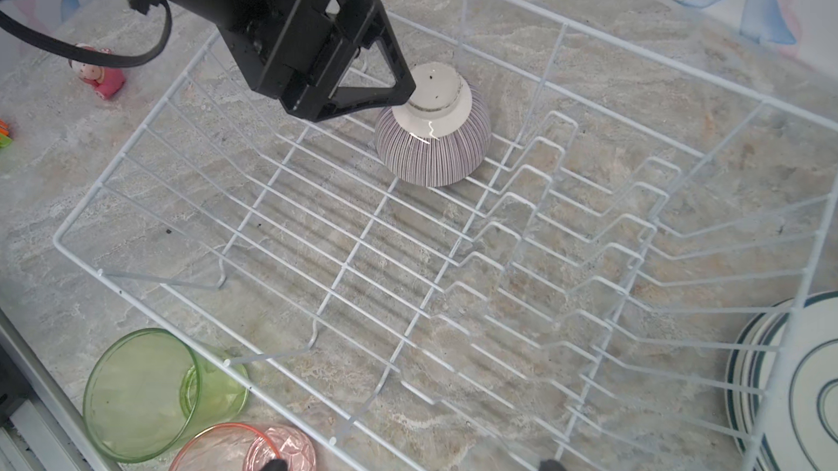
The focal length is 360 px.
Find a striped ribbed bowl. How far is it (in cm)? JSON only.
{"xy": [427, 161], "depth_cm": 31.7}
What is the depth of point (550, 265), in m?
0.343
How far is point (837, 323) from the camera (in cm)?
28.3
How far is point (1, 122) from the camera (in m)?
0.425
